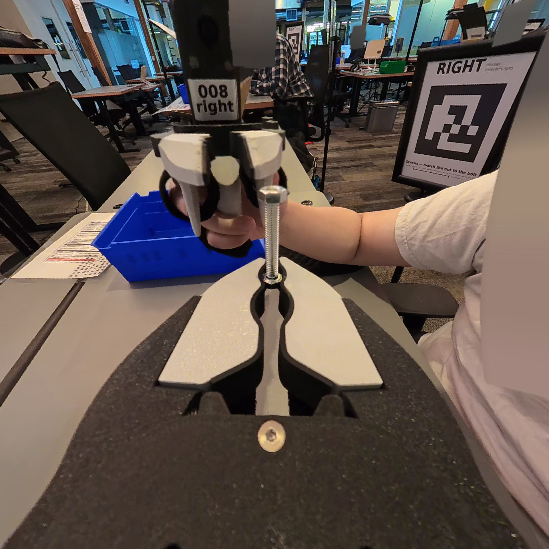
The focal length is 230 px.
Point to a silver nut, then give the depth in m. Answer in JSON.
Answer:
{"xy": [272, 278], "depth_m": 0.111}

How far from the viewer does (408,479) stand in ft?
0.144

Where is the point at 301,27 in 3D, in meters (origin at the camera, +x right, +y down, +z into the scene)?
(0.252, -2.305, 2.145)

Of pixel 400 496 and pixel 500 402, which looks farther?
pixel 500 402

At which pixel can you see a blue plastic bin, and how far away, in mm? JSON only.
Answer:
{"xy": [154, 246], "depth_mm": 397}

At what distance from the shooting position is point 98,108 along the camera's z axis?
3804 mm

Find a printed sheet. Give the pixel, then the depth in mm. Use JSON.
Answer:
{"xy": [68, 252], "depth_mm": 548}

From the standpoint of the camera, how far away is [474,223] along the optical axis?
275mm

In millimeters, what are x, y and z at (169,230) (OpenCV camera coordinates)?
(-272, -115, 597)

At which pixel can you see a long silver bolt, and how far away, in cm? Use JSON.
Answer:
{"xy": [272, 234], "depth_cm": 10.1}

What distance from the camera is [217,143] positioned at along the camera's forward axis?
0.178 m

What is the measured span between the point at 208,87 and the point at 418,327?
2.031 ft

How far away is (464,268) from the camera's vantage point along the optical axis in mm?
311

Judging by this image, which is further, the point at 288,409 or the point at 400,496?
the point at 288,409

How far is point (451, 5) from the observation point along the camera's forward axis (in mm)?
4215

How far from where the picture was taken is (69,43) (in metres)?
4.897

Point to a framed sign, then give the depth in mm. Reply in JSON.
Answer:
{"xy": [457, 119], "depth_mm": 552}

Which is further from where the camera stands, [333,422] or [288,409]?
[288,409]

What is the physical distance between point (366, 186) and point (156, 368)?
8.689 ft

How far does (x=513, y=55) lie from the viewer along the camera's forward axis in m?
0.441

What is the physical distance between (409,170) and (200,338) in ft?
2.705

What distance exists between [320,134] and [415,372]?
243.8 cm

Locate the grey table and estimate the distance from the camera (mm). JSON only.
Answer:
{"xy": [74, 354], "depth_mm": 352}
